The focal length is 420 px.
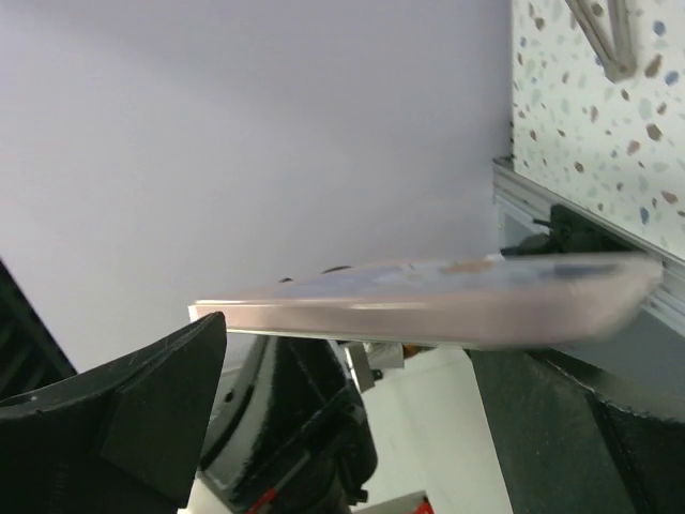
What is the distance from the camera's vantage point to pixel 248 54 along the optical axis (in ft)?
2.133

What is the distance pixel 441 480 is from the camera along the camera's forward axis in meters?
2.347

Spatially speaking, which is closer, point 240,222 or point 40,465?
point 40,465

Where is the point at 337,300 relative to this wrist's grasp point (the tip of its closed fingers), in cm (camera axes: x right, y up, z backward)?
(-0.3, 0.6, 1.5)

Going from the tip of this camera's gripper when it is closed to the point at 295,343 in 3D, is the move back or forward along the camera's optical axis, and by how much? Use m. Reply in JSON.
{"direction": "forward", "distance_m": 0.112}

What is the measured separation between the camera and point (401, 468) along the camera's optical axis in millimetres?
2482

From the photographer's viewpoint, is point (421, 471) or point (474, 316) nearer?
point (474, 316)

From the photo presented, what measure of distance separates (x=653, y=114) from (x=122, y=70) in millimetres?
706

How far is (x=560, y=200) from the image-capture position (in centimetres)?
65.3

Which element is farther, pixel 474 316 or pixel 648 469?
pixel 474 316

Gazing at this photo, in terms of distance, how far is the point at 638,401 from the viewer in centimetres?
6.6

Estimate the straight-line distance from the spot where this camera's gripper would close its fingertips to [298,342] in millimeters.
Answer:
122

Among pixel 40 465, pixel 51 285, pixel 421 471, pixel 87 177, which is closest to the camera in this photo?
pixel 40 465

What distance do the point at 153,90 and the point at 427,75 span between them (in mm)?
447

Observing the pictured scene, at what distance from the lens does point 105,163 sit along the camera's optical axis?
0.684 metres

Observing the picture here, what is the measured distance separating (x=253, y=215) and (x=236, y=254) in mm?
86

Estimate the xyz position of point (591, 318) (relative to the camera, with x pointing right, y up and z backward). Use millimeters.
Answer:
(53, -12, -91)

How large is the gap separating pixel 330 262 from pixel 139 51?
47.8cm

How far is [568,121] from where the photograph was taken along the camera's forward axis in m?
0.585

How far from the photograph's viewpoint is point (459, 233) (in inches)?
34.88

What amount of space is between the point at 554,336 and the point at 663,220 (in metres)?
0.497

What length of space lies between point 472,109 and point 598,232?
0.330 m

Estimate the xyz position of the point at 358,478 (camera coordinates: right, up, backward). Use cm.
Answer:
(0.6, -18.1, -35.2)

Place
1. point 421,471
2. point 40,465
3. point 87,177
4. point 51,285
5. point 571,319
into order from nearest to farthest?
point 40,465, point 571,319, point 87,177, point 51,285, point 421,471

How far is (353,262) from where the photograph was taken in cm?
86.7

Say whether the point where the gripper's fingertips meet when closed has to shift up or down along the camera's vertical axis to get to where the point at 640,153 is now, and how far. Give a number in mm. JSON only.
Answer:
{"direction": "up", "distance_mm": 145}

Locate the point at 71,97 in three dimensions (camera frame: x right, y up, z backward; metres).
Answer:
(-0.424, 0.251, -0.629)
